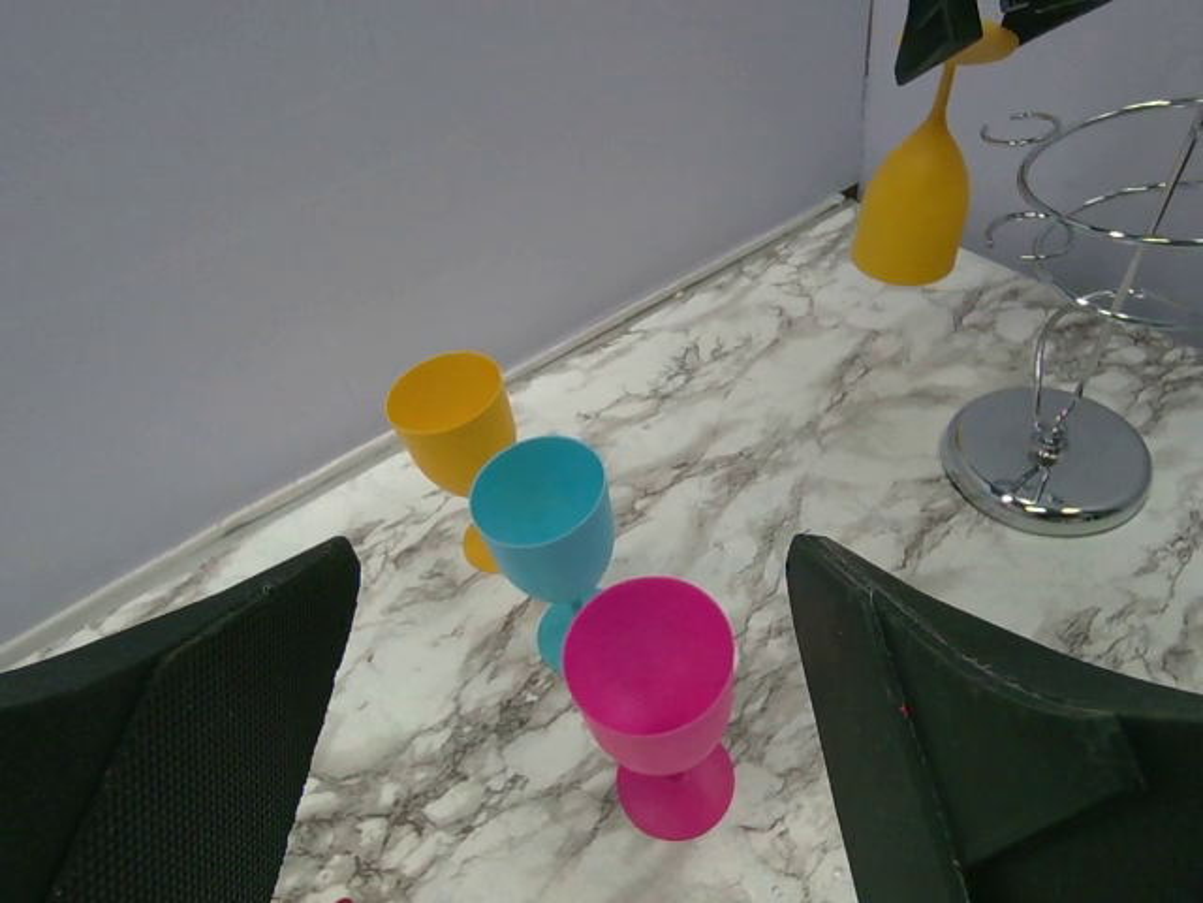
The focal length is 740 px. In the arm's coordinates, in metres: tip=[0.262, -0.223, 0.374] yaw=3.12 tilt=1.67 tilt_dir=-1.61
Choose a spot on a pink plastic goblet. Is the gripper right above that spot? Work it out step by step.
Pink plastic goblet: pixel (649, 649)
Spot straight below the gripper: below the picture
Error right in the picture ≈ -0.005 m
Error up in the picture ≈ 0.120 m
Picture right, in the arm's axes = (cos(yaw), sin(yaw)) = (cos(3.12), sin(3.12)) = (-1.000, 0.022)
Picture up, in the arm's axes = (-sin(yaw), cos(yaw)) = (-0.022, -1.000)
Move = error right * picture right + error up * picture up = -0.005 * (-1.000, 0.022) + 0.120 * (-0.022, -1.000) = (0.002, -0.120) m
Goal = tip + move = (0.262, -0.223) + (0.002, -0.120) = (0.264, -0.343) m
Length of the move = sqrt(0.002^2 + (-0.120)^2) = 0.120 m
Lined up (within 0.02 m)? 0.120 >= 0.02, so no
